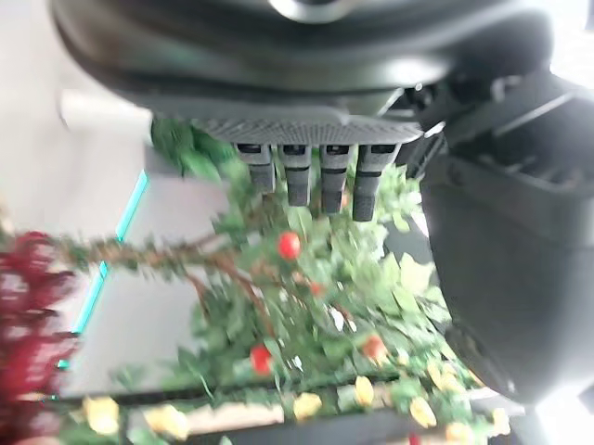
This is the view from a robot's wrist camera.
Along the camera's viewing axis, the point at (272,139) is 8 centimeters out.
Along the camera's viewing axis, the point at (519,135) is 5 centimeters out.
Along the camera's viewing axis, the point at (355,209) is 17 centimeters out.
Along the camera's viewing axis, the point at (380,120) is 6 centimeters out.
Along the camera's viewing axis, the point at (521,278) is 6 centimeters out.
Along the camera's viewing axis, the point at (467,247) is 7 centimeters out.
